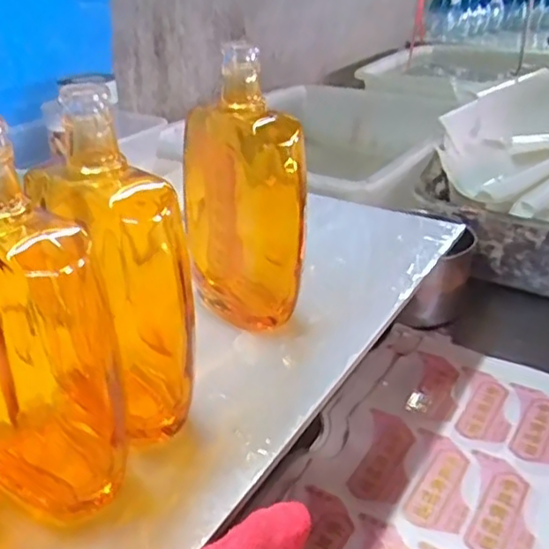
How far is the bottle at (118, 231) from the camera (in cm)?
34.5
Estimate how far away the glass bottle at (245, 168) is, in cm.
44.6
